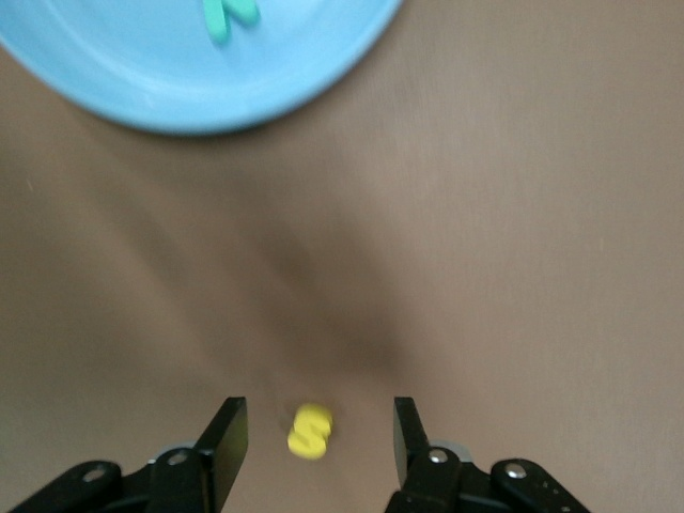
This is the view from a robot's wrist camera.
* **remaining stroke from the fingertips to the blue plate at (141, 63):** 1.2 inches
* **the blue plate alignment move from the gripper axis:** left by 3.1 inches; up by 5.8 inches
